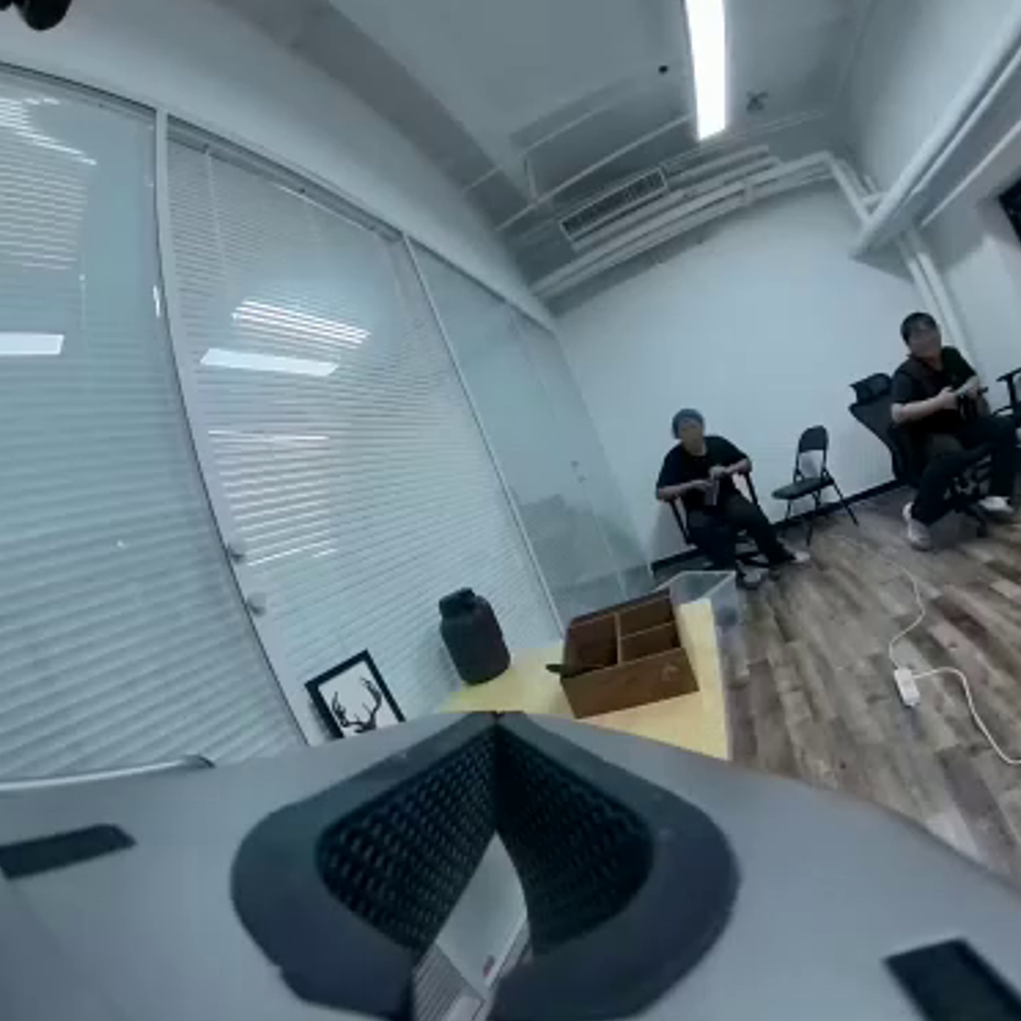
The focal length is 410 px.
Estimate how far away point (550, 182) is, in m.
2.66
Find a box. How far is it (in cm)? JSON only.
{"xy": [629, 649], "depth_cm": 61.9}
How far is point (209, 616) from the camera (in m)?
0.59
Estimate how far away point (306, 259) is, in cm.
107.4
